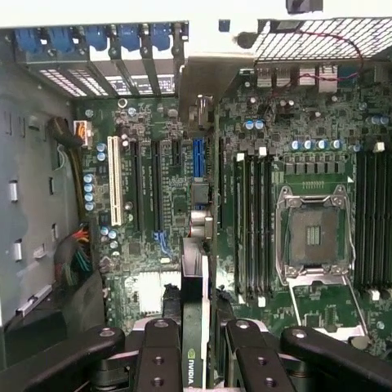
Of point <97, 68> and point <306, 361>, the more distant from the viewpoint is point <97, 68>.
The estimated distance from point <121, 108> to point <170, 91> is 2.1 in.
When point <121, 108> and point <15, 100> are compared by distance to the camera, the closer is point <15, 100>.
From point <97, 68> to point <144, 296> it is 8.6 in.
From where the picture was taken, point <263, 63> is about 11.2 in away.
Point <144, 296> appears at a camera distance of 12.8 in.
